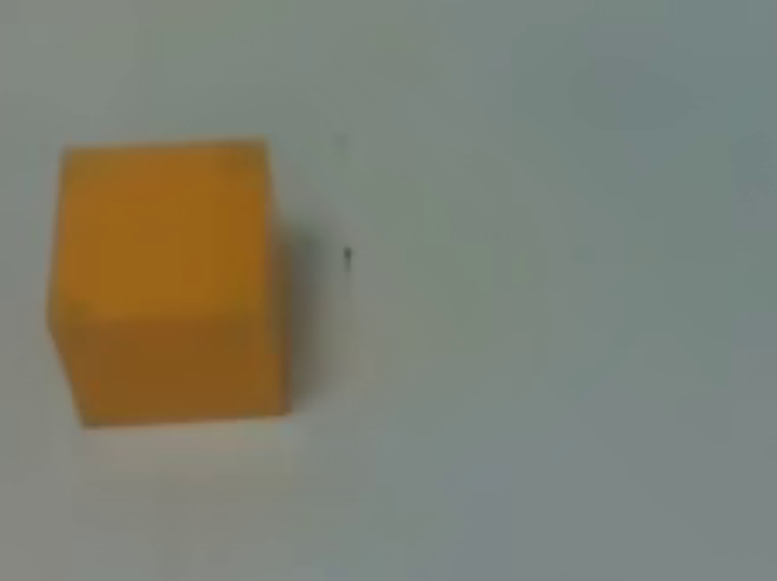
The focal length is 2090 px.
Width-wise, the orange cube at x=163, y=293 comes in at 0.042 meters.
